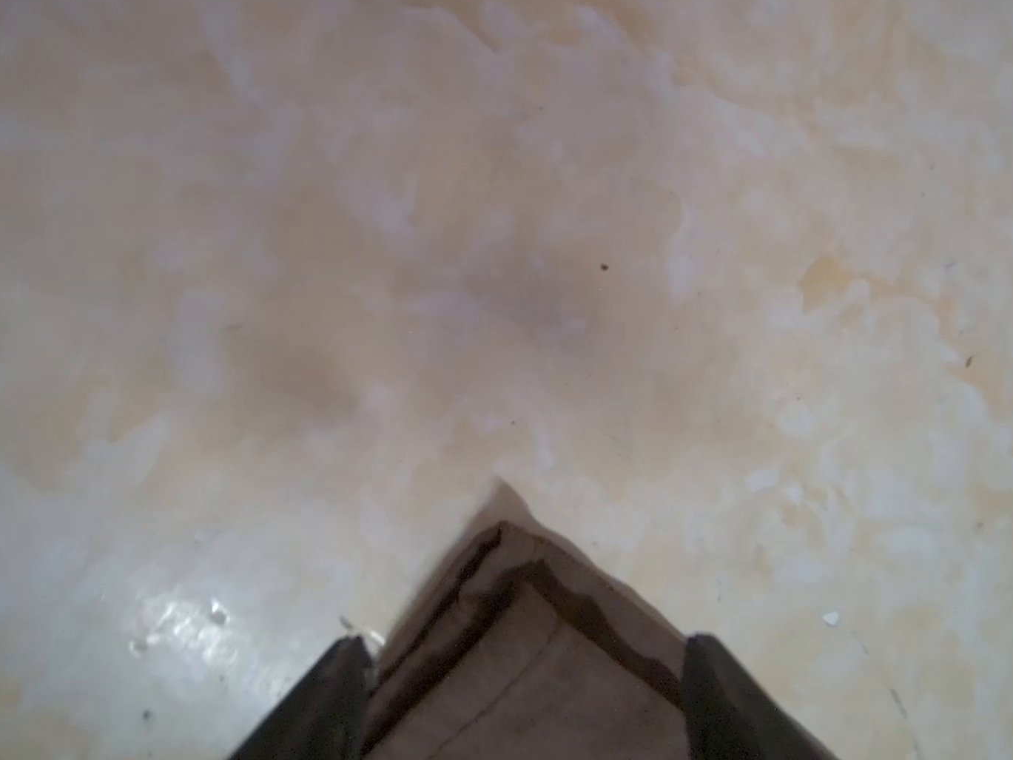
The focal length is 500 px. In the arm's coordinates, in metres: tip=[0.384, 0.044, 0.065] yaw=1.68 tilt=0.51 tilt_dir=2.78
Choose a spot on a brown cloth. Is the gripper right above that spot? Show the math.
Brown cloth: at (526, 724)
Going straight down, the gripper lands at: (478, 561)
Error right in the image ≈ 0.015 m
Error up in the image ≈ -0.048 m
Image right, in the arm's axes = (cos(yaw), sin(yaw)) = (cos(1.68), sin(1.68)) = (-0.109, 0.994)
Image up, in the arm's axes = (-sin(yaw), cos(yaw)) = (-0.994, -0.109)
Move = error right × image right + error up × image up = 0.015 × (-0.109, 0.994) + (-0.048) × (-0.994, -0.109) = (0.046, 0.020) m
New position = tip + move = (0.384, 0.044) + (0.046, 0.020) = (0.430, 0.064) m
Length of the move = √(0.046² + 0.020²) = 0.050 m
Lined up (within 0.02 m)? 0.050 ≥ 0.02, so no
